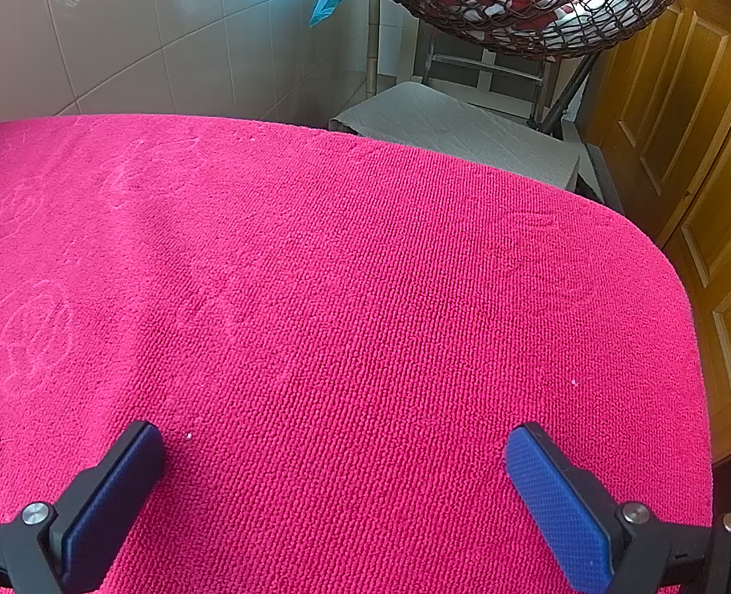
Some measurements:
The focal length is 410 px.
Q: Let me check the distance from the tiled wall at <75, 13> to the pink towel at <306, 291>. I need it in cm. Tell me briefly.
A: About 52.6 centimeters.
Q: Give me the range from the camera to the pink towel at <306, 291>. I need it in cm. Answer in a sentence.
A: That's 13.7 centimeters.
Q: The surface at <387, 82> and the tiled wall at <75, 13>: which is further from the camera? Answer in a sentence.
A: The more distant is the surface at <387, 82>.
Q: Does the surface at <416, 110> or the surface at <222, 275> sit farther from the camera? Answer in a sentence.
A: The surface at <416, 110>, it's more distant.
